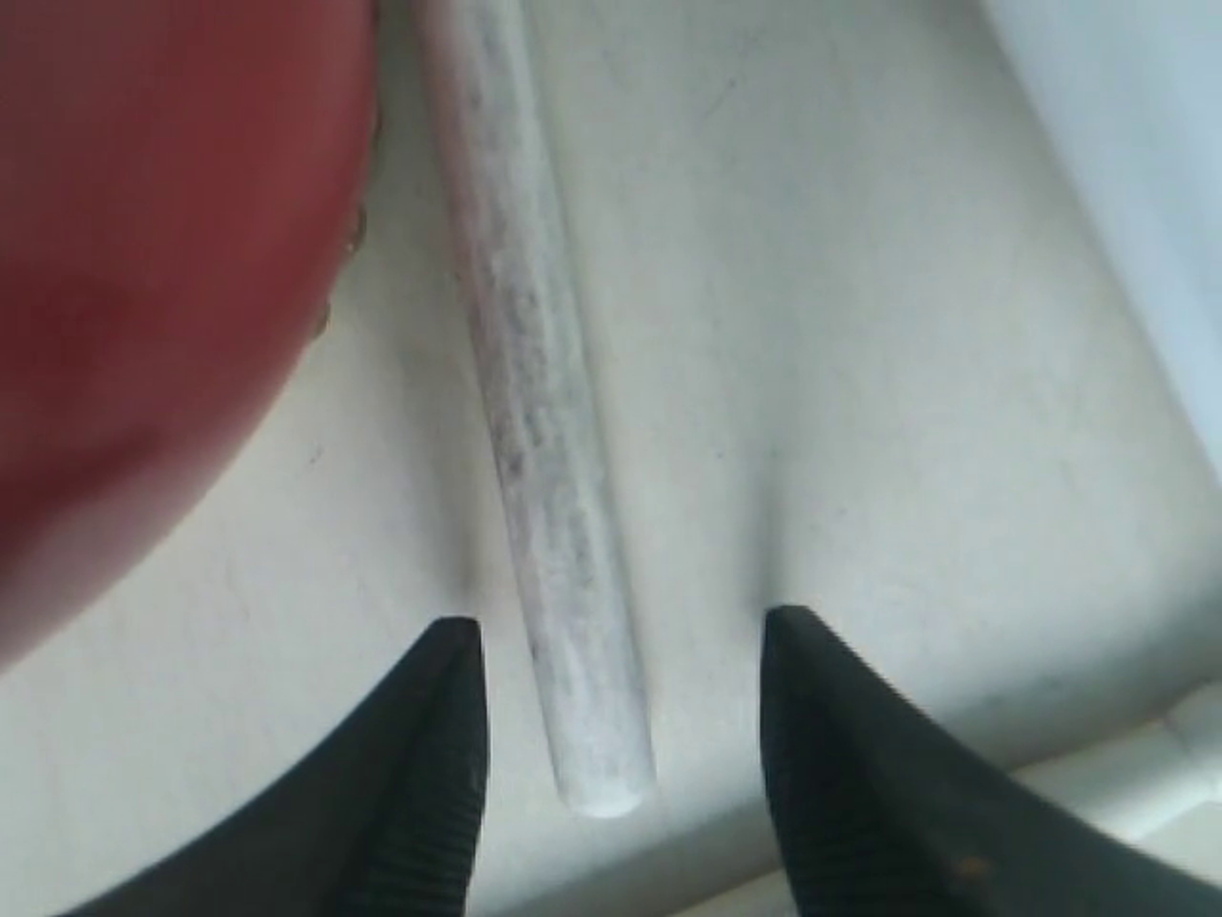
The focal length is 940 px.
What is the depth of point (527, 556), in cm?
12.5
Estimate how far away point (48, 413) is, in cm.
6.4
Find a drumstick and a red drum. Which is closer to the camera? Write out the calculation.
Drumstick: at (545, 480), depth: about 12.3 cm
Red drum: at (155, 251), depth: about 6.7 cm
Comparison: 6.7 < 12.3
Closer to the camera: red drum
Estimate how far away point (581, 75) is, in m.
0.121
